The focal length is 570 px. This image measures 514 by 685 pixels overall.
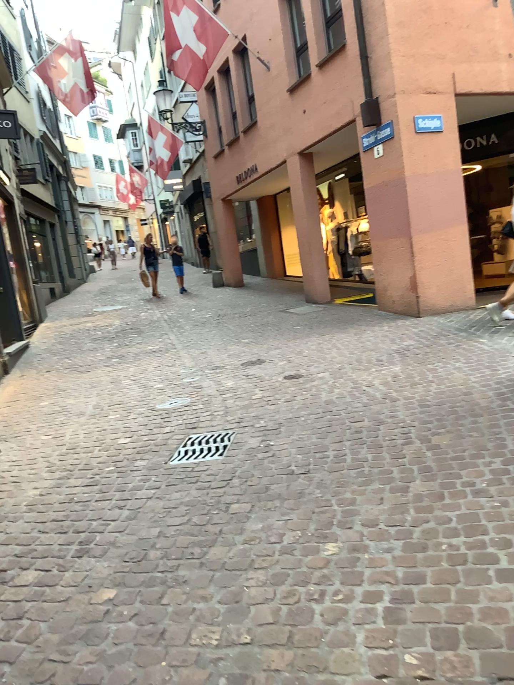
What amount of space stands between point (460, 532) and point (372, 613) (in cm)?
59

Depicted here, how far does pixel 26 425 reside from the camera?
482cm

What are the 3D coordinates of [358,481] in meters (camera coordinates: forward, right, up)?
(2.93, 0.53, -0.75)

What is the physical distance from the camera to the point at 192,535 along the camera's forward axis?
266 centimetres

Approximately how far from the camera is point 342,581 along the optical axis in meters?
2.13

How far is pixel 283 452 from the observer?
351 centimetres

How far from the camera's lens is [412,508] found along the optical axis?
257cm

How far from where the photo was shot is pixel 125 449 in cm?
398

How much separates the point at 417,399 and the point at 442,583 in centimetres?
222

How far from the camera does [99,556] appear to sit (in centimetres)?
261

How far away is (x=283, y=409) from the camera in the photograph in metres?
4.39

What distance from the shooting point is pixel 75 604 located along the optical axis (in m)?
2.28

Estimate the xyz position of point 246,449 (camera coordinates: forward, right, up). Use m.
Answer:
(3.65, -0.06, -0.73)

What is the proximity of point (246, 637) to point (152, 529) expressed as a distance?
971 mm

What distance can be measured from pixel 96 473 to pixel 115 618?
1.54m

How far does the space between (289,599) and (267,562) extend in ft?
0.88

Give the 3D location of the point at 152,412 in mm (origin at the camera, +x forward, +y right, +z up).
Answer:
(4805, -869, -650)
